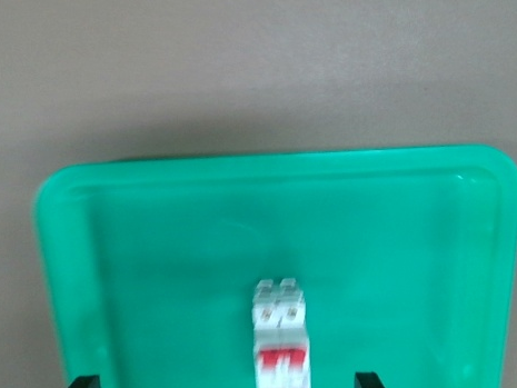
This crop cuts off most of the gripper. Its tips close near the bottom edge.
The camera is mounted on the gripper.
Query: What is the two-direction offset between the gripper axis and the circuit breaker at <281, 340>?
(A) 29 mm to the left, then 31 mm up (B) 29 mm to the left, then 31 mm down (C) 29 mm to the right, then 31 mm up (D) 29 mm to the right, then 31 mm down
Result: D
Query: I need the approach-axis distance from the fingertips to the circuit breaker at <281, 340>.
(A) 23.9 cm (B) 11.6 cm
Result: B
